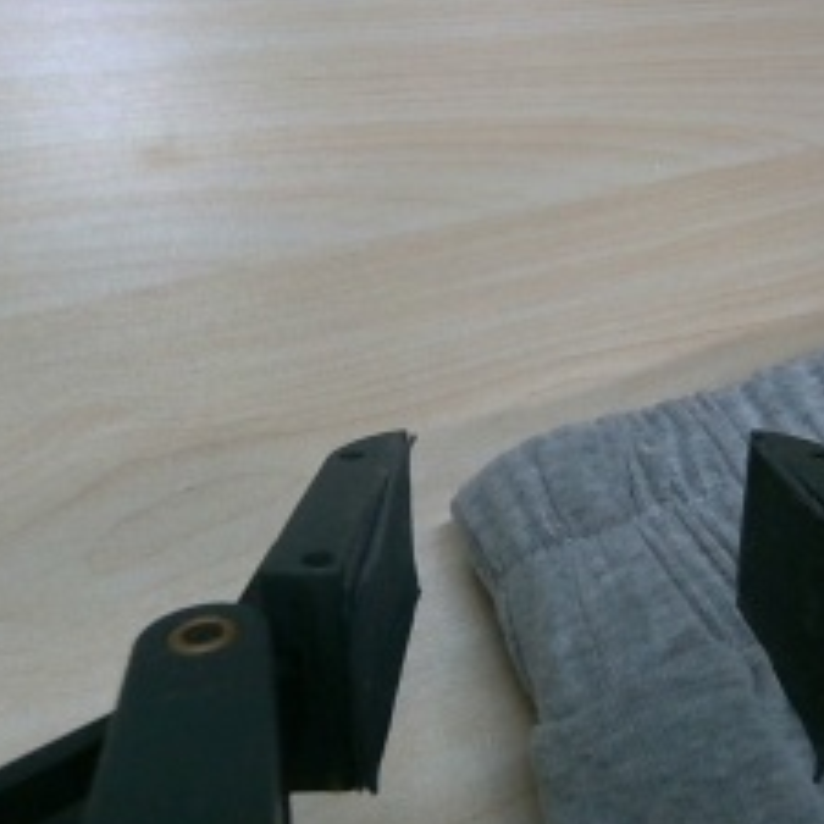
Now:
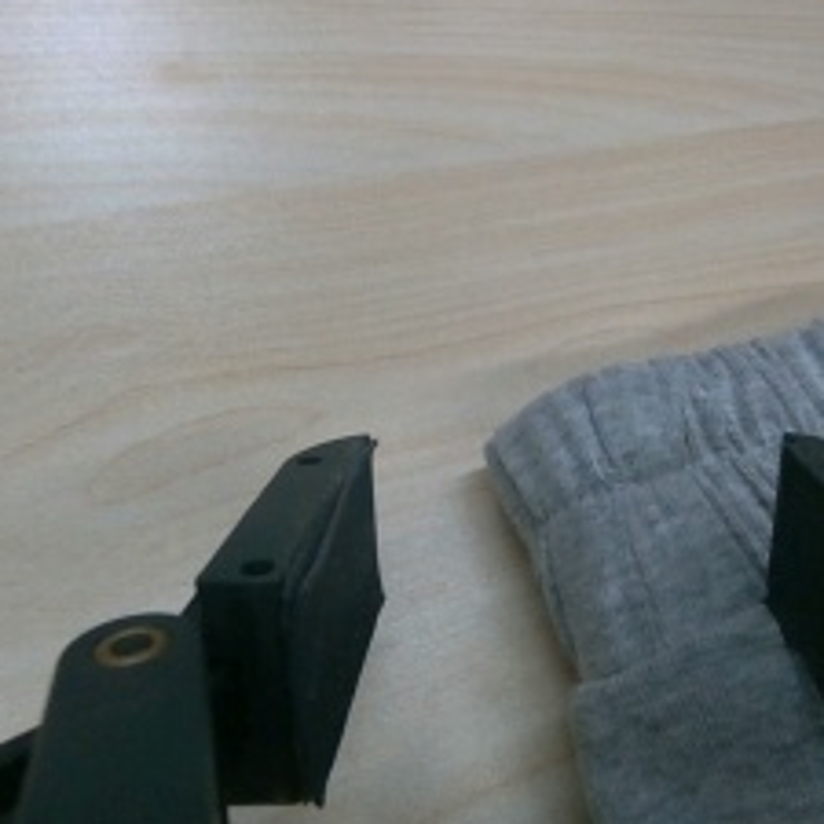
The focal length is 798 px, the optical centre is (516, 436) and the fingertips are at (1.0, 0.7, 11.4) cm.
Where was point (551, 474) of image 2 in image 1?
[506, 531]
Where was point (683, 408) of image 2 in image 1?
[628, 463]
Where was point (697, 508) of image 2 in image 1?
[640, 558]
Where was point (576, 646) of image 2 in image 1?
[535, 689]
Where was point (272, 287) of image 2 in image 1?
[253, 358]
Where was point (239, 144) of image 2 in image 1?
[219, 222]
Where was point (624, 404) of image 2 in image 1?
[572, 464]
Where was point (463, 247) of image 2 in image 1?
[431, 308]
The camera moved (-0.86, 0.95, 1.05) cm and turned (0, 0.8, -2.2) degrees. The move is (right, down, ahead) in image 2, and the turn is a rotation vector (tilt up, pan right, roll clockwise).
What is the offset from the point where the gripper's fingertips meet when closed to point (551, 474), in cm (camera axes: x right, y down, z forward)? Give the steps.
Same point in image 1: (506, 531)
Lens distortion: small
Corrected for the turn = (506, 531) rotated by (0, -0.8, 2.2) degrees = (491, 530)
Parallax in x = 491 - 551 = -60 px
Pixels from centre = 491 - 516 = -25 px
Depth = (focal length * move right - pixels from centre * move ahead) / parallax = (798 * (-0.86) - (-25) * 1.05) / (-60) = (-686.28 - (-26.25)) / (-60) = -660.03 / (-60) = 11.0 cm
Right of the camera = (x - centre x) * depth / focal length = (551 - 516) * 11.0 / 798 = 0.5 cm
Down from the camera = (y - centre y) * depth / focal length = (474 - 436) * 11.0 / 798 = 0.5 cm
From the fingertips = (right, down, depth) - fingertips = (0.5, 0.5, 11.0) - (1.0, 0.7, 11.4) = (-0.5, -0.2, -0.4) cm
Between the fingers? yes
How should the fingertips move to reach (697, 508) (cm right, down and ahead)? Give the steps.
Same point in image 1: (640, 558)
Lens distortion: small
Corrected for the turn = (640, 558) rotated by (0, -0.8, 2.2) degrees = (624, 562)
Parallax in x = 624 - 697 = -73 px
Pixels from centre = 624 - 516 = 108 px
Depth = (focal length * move right - pixels from centre * move ahead) / parallax = (798 * (-0.86) - 108 * 1.05) / (-73) = (-686.28 - 113.4) / (-73) = -799.68 / (-73) = 11.0 cm
Right of the camera = (x - centre x) * depth / focal length = (697 - 516) * 11.0 / 798 = 2.5 cm
Down from the camera = (y - centre y) * depth / focal length = (508 - 436) * 11.0 / 798 = 1.0 cm
From the fingertips = (right, down, depth) - fingertips = (2.5, 1.0, 11.0) - (1.0, 0.7, 11.4) = (1.5, 0.3, -0.4) cm
Between the fingers? yes
